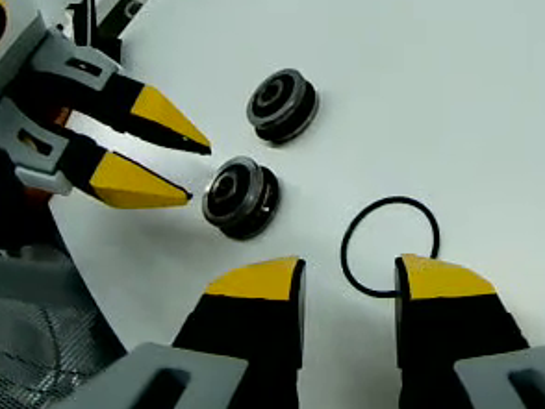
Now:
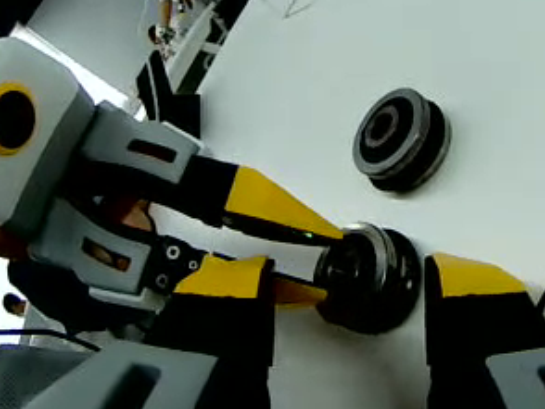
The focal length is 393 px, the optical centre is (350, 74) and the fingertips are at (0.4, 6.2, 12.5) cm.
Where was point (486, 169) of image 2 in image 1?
[342, 137]
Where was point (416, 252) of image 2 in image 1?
[279, 187]
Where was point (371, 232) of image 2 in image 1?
[251, 166]
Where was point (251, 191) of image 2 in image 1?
[151, 102]
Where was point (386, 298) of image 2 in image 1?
[249, 215]
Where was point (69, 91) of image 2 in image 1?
[32, 12]
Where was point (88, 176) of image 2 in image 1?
[31, 82]
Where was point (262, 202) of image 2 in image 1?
[158, 111]
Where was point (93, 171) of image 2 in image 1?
[36, 78]
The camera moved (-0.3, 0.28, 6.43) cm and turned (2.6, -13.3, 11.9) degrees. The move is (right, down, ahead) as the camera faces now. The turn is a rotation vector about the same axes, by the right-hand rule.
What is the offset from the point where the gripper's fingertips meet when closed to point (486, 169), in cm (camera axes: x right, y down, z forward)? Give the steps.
In image 1: (342, 137)
Lens distortion: too large to triangulate
Depth ≈ 13.4 cm
Right of the camera ≈ 5.0 cm
Down from the camera ≈ 3.5 cm
Offset = (right, down, depth) - fingertips = (5.0, 3.5, 13.4) - (0.4, 6.2, 12.5) = (4.6, -2.7, 0.9) cm
Between the fingers? no
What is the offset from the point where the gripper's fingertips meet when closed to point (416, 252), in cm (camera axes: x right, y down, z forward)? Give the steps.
In image 1: (279, 187)
Lens distortion: too large to triangulate
Depth ≈ 13.5 cm
Right of the camera ≈ 2.5 cm
Down from the camera ≈ 6.7 cm
Offset = (right, down, depth) - fingertips = (2.5, 6.7, 13.5) - (0.4, 6.2, 12.5) = (2.1, 0.5, 1.0) cm
Between the fingers? maybe
